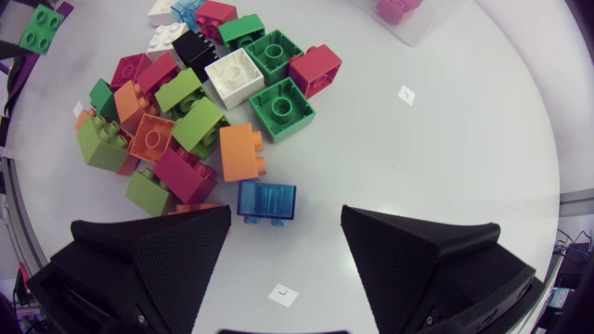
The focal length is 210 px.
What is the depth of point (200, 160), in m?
0.14
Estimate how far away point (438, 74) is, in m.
0.17
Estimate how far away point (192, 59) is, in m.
0.12
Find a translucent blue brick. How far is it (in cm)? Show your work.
Location: (266, 200)
Opposite edges: (238, 200), (294, 205)
Size in the image = √((294 − 238)² + (205 − 200)²) = 56 px
Real size ≈ 3.1 cm
Distance = focal length × real size / size in the image = 210 × 3.1 / 56 = 11.6 cm
